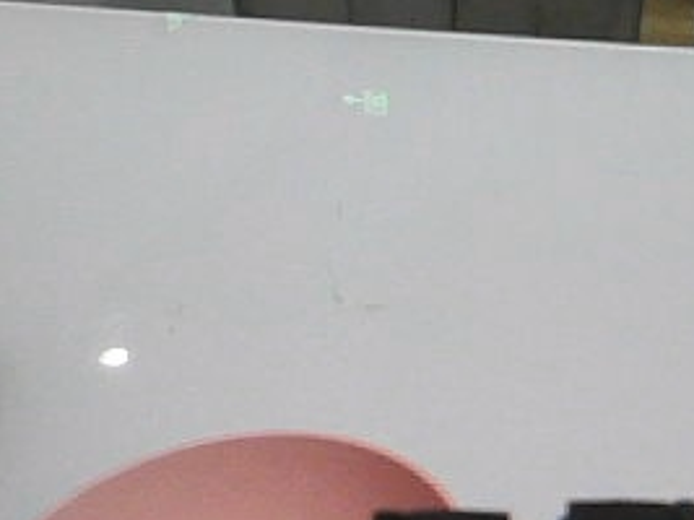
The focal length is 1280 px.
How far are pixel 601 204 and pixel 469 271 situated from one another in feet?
0.332

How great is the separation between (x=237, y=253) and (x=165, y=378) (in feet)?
0.375

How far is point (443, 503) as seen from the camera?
1.311 feet

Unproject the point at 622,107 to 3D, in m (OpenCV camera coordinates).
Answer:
(0.175, -0.097, 0.802)

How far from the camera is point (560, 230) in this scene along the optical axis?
0.657 meters

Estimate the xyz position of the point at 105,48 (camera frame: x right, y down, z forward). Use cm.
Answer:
(-17.6, -15.7, 97.8)

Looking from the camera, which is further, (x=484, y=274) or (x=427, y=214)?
(x=427, y=214)

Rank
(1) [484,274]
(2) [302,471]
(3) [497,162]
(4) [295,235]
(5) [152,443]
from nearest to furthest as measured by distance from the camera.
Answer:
(2) [302,471], (5) [152,443], (1) [484,274], (4) [295,235], (3) [497,162]

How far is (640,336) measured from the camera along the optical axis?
558mm

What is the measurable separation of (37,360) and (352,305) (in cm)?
14.1

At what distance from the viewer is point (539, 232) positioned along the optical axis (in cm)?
65.6

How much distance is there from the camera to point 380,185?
72.4 centimetres

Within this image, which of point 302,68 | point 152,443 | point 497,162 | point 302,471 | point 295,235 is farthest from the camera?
point 302,68

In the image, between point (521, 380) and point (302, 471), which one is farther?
point (521, 380)

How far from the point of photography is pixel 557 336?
1.853 feet

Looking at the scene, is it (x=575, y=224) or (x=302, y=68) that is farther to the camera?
(x=302, y=68)

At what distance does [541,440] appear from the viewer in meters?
0.498

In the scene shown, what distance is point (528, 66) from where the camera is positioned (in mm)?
884

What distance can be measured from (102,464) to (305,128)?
0.347 metres

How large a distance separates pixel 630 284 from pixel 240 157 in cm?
27.6

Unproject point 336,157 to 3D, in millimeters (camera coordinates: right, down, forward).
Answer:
(-6, -61, 767)

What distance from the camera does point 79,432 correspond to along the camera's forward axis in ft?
1.750

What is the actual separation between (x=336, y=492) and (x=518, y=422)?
10.8 centimetres
